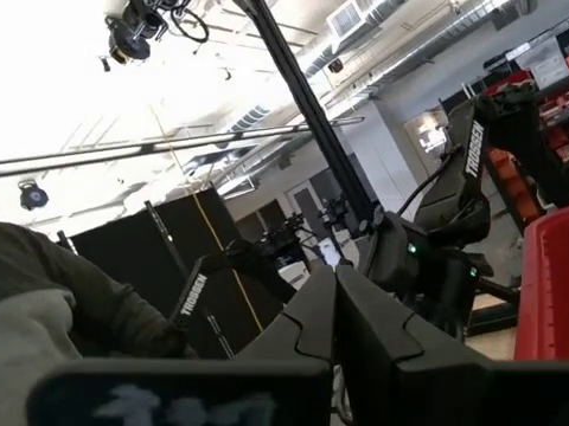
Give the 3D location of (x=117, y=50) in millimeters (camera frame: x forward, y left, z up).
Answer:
(2749, 1188, 1164)

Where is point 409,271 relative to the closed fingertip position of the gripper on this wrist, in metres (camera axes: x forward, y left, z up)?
(0.238, -0.101, -0.035)

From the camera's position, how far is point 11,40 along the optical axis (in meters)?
2.536

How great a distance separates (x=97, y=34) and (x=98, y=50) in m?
0.149

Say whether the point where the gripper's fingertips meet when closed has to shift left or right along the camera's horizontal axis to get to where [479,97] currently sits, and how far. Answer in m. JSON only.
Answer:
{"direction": "right", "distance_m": 0.258}

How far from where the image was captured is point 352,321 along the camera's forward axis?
0.080m

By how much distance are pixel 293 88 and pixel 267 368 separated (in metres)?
0.822

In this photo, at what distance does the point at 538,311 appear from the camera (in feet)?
1.017

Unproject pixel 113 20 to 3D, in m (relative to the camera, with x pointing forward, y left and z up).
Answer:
(2.734, 1.217, 1.370)

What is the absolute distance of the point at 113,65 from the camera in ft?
10.384

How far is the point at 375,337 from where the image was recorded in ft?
0.216

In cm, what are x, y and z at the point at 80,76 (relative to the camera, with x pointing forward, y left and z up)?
(305.7, 162.1, 108.6)

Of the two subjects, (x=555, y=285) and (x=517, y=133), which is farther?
(x=517, y=133)

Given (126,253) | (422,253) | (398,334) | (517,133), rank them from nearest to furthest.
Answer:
(398,334) < (422,253) < (517,133) < (126,253)

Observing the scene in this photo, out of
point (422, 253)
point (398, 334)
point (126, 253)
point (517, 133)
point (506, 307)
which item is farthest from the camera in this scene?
point (126, 253)

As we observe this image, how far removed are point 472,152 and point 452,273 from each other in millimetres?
173

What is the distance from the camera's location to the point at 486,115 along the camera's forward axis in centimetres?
53.0

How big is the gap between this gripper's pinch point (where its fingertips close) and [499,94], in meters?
0.554

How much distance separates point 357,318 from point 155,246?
2504mm

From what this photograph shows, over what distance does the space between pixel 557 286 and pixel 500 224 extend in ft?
9.055

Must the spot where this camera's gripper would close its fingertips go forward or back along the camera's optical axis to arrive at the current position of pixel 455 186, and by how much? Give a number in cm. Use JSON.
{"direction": "forward", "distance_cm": 30.8}

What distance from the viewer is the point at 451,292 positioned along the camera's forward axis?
37.2 centimetres

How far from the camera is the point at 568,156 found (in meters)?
1.951

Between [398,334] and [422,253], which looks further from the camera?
[422,253]

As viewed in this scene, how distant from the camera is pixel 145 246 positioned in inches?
93.98

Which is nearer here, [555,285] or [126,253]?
[555,285]

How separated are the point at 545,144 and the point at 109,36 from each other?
2.975 meters
